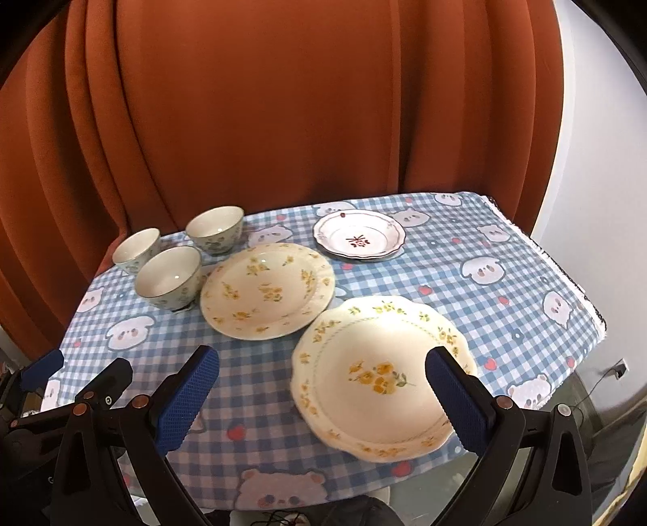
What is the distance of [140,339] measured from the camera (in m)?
0.323

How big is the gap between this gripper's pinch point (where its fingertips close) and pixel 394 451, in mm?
156

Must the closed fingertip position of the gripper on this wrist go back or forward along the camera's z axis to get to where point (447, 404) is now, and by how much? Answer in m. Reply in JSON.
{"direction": "back", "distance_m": 0.048}

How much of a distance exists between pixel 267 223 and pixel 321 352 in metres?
0.374

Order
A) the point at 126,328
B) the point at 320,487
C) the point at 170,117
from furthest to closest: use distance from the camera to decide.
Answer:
the point at 170,117
the point at 126,328
the point at 320,487

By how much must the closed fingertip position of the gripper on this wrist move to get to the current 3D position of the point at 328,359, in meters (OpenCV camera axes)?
(0.008, 0.062, 0.159)

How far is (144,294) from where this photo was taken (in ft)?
1.062

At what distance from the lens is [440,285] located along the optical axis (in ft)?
1.279

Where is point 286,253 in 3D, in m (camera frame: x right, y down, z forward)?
(-0.060, -0.041, 0.423)

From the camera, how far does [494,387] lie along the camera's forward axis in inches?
9.64

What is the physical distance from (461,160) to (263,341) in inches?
28.13

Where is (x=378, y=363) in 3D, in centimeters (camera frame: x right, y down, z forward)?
(7.0, 10.5, 28.7)

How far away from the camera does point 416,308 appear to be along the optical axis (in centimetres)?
31.6

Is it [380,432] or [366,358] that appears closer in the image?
[380,432]

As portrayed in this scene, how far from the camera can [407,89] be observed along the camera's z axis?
0.447 m

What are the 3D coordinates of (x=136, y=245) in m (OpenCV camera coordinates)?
(-0.424, -0.074, 0.453)

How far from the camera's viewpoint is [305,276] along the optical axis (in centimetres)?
39.6

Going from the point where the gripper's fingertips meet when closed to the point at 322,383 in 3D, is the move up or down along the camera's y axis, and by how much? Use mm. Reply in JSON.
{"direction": "down", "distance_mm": 84}

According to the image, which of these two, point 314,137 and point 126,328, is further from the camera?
point 314,137

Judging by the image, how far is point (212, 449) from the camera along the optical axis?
0.211 m

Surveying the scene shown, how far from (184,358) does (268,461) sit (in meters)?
0.187

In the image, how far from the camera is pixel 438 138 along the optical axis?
0.540m

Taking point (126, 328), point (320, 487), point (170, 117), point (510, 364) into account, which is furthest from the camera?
point (170, 117)

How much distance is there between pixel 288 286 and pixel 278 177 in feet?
0.987

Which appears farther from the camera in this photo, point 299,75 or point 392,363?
point 299,75

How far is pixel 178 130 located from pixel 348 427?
605 mm

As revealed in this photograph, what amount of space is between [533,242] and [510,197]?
0.565 ft
